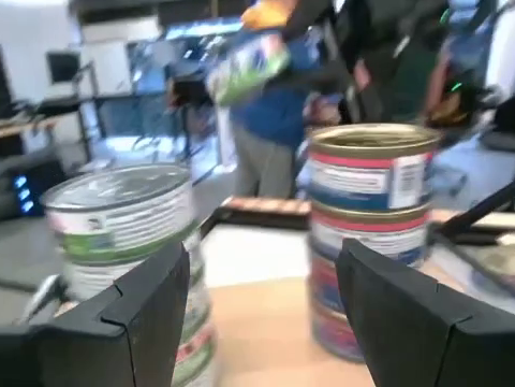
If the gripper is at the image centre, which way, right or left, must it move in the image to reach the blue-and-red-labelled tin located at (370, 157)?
Right
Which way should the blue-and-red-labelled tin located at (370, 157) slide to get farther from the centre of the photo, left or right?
Right
